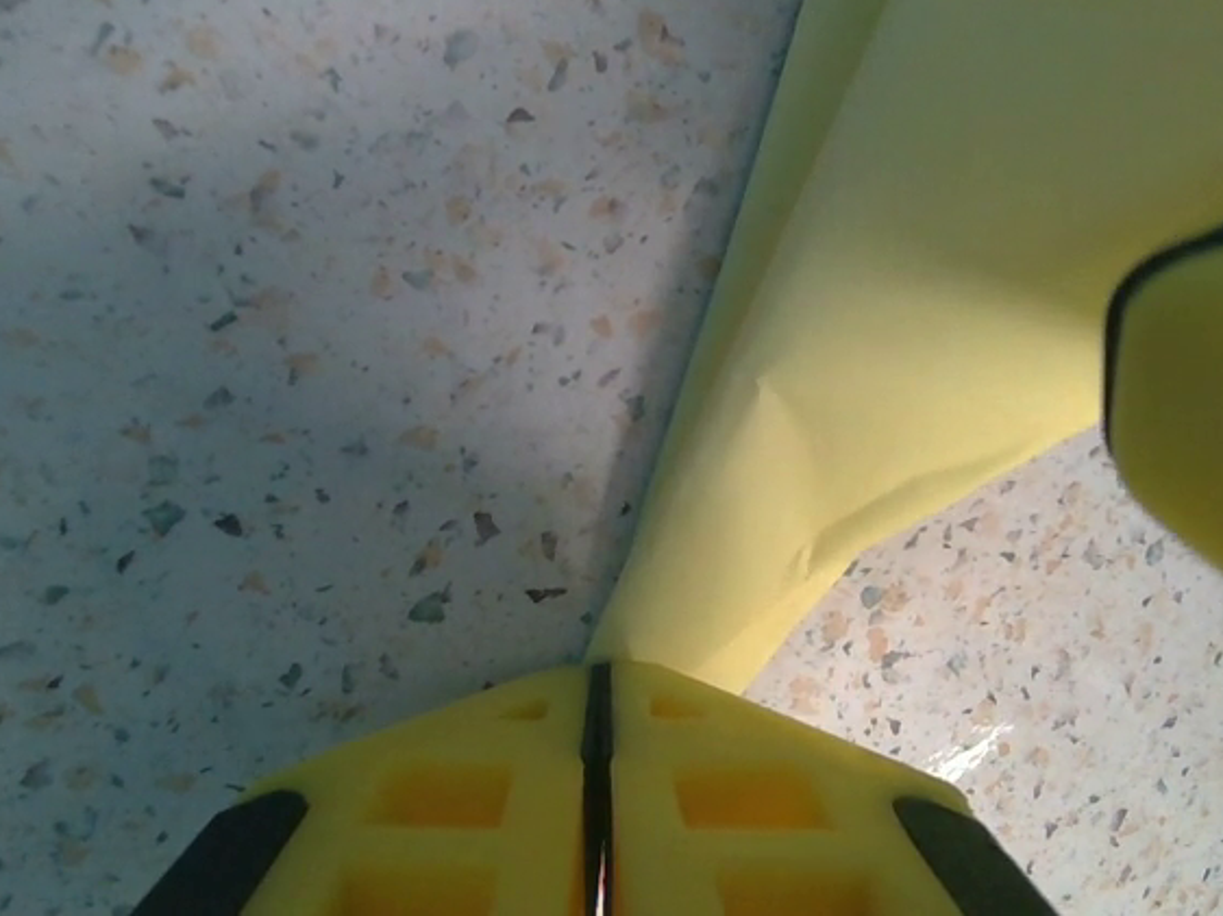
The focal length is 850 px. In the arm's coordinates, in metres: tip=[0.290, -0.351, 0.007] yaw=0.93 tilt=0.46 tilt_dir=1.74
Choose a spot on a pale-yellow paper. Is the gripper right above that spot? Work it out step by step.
Pale-yellow paper: at (1060, 101)
Going straight down, the gripper lands at: (595, 701)
Offset right in the picture ≈ 0.053 m
Offset up in the picture ≈ 0.067 m
Picture right, in the arm's axes = (cos(yaw), sin(yaw)) = (cos(0.93), sin(0.93)) = (0.598, 0.802)
Picture up, in the arm's axes = (-sin(yaw), cos(yaw)) = (-0.802, 0.598)
Move = offset right · picture right + offset up · picture up = 0.053 · (0.598, 0.802) + 0.067 · (-0.802, 0.598) = (-0.022, 0.083) m
Goal = tip + move = (0.290, -0.351) + (-0.022, 0.083) = (0.268, -0.268) m
Length of the move = √((-0.022)² + 0.083²) = 0.086 m
Lined up (within 0.02 m)? 0.086 ≥ 0.02, so no
